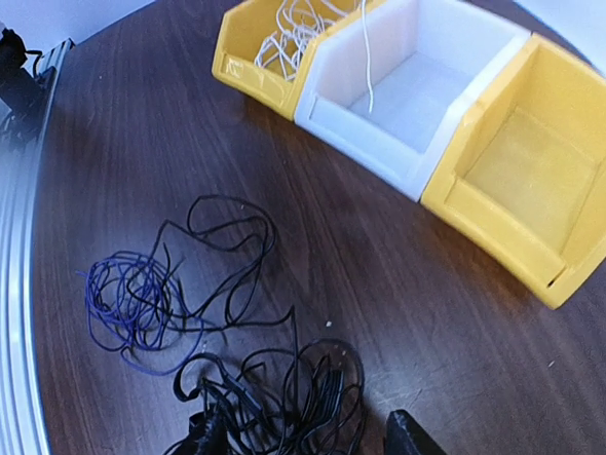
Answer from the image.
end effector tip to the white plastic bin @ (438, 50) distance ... 350 mm.
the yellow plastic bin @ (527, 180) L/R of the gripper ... Right.
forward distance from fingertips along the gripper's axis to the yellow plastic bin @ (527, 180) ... 182 mm.
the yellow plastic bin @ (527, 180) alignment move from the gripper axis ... Right by 184 mm / up by 38 mm.
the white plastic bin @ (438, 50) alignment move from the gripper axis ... Right by 136 mm / up by 147 mm.
